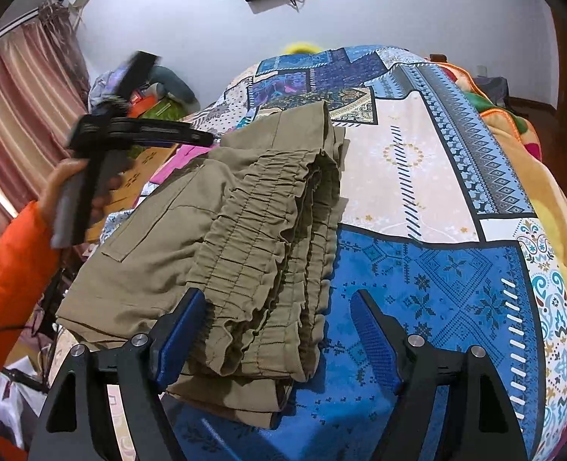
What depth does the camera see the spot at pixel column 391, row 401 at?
9 centimeters.
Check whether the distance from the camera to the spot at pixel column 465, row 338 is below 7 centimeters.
Nope.
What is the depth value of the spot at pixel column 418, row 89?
30 centimeters.
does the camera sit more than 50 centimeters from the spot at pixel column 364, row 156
Nope.
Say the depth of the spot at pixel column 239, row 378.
10 centimeters.
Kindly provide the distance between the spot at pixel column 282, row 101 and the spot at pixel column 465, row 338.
41 centimeters.
